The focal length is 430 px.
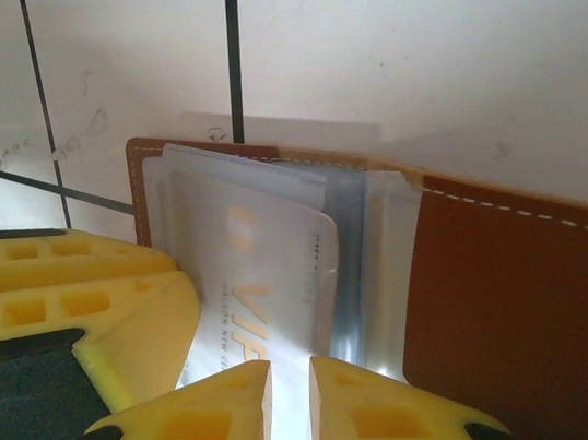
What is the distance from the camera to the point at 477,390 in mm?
77

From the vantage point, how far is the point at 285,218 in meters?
0.097

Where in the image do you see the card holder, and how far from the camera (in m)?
(521, 317), 0.070 m

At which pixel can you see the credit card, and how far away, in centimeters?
(260, 272), 10.6 centimeters

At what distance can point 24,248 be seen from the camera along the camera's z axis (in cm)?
11.6

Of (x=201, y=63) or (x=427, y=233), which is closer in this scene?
(x=427, y=233)

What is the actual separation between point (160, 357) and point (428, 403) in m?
0.062

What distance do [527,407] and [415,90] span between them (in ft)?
0.199

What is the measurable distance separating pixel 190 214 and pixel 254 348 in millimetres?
40

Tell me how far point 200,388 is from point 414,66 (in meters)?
0.073

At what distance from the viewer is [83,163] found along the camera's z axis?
0.531ft

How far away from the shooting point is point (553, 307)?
0.220ft

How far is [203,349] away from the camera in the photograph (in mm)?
128

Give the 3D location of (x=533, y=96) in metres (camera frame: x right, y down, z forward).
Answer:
(0.042, -0.021, 0.076)

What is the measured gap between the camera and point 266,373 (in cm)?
8.1

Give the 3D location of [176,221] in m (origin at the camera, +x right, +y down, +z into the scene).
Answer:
(-0.034, 0.000, 0.124)

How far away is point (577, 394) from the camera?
6.7 cm

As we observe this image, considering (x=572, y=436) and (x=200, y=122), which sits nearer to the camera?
(x=572, y=436)

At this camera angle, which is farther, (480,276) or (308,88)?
(308,88)
